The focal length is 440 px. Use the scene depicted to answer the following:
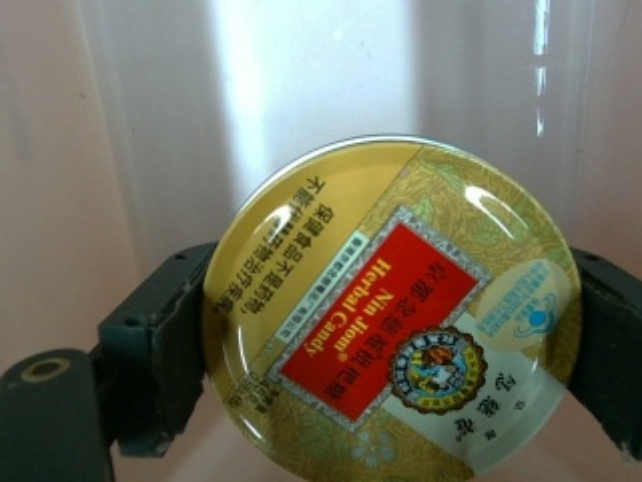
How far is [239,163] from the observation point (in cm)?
13.7

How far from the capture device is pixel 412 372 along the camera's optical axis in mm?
71

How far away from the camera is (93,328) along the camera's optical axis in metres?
0.156

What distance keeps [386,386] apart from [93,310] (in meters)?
0.121

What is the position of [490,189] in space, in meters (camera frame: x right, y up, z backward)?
(0.025, 0.008, -0.064)

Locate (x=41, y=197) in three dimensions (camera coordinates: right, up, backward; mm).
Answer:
(-90, 14, -143)

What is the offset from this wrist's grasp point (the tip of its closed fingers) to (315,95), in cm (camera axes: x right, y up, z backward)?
(-1.5, 5.0, -1.8)

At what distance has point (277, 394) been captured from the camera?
7.3cm

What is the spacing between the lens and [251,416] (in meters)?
0.074

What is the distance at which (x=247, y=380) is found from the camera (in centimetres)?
7.3

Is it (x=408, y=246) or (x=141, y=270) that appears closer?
(x=408, y=246)

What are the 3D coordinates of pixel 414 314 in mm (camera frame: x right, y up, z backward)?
(15, -12, -68)

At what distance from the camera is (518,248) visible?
0.065 meters

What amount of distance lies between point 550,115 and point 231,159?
9.9 cm

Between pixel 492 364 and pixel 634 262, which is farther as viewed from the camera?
pixel 634 262

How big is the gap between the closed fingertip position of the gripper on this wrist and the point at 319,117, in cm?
5.0

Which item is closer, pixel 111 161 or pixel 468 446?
pixel 468 446

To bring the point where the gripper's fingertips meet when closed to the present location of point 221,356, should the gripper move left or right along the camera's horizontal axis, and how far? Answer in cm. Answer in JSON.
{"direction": "left", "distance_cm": 3.0}

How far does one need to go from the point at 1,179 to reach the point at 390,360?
140mm

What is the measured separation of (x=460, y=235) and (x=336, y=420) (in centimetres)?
3.7

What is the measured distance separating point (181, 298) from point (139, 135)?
0.295ft

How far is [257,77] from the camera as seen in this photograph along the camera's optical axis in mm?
130

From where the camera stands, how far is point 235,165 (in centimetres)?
13.7

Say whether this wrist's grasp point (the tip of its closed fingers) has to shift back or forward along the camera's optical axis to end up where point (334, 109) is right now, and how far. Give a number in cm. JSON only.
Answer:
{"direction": "forward", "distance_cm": 1.9}

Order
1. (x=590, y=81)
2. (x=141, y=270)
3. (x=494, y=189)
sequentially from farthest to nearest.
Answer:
1. (x=141, y=270)
2. (x=590, y=81)
3. (x=494, y=189)

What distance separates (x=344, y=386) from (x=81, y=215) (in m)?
0.113

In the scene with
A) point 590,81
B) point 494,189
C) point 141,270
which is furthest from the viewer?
point 141,270
